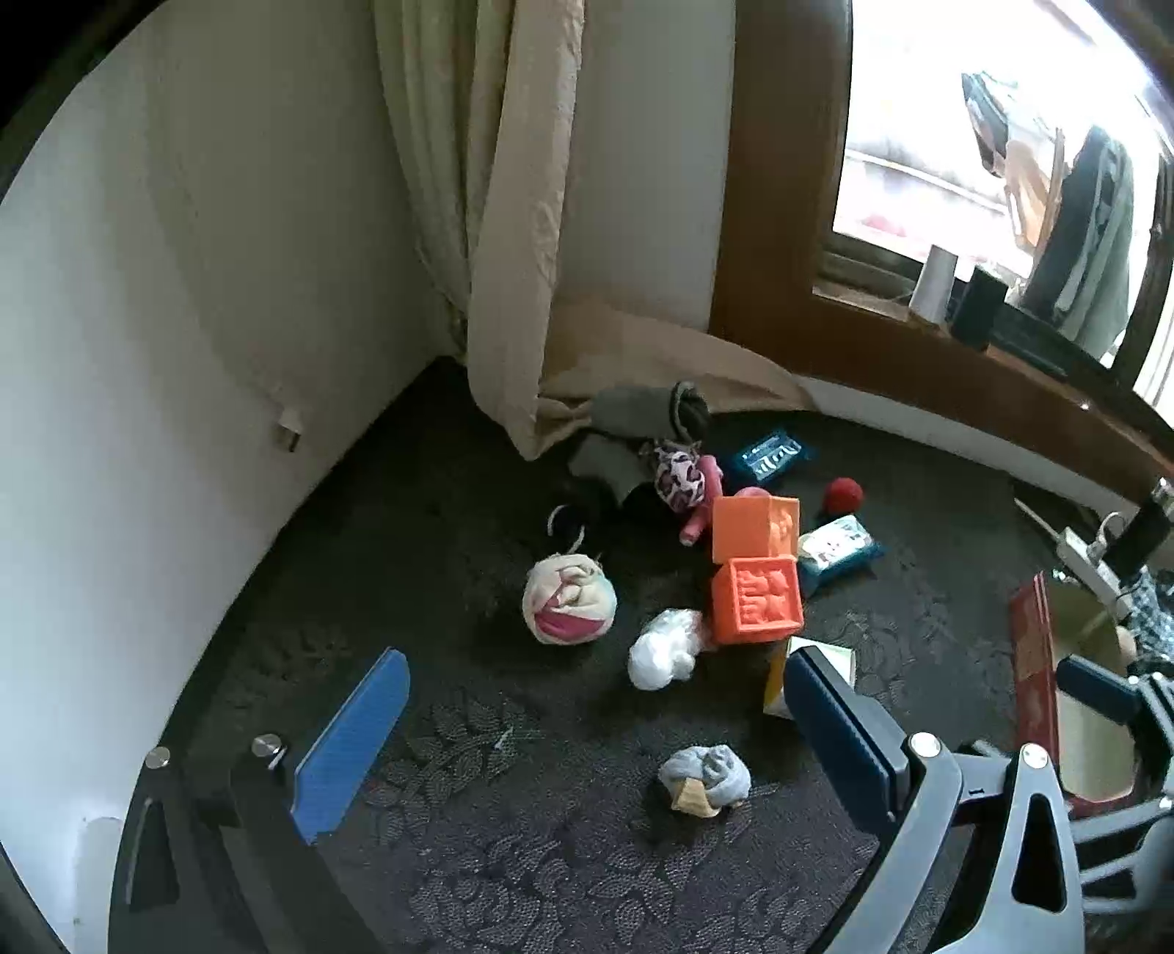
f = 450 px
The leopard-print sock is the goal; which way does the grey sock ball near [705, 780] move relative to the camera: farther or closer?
farther
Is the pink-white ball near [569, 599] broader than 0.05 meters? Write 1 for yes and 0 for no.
1
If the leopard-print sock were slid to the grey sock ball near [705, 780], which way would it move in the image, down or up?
down
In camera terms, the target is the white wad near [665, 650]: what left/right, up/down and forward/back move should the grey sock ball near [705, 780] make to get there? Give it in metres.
left by 0.020 meters; up by 0.070 meters; forward by 0.054 meters
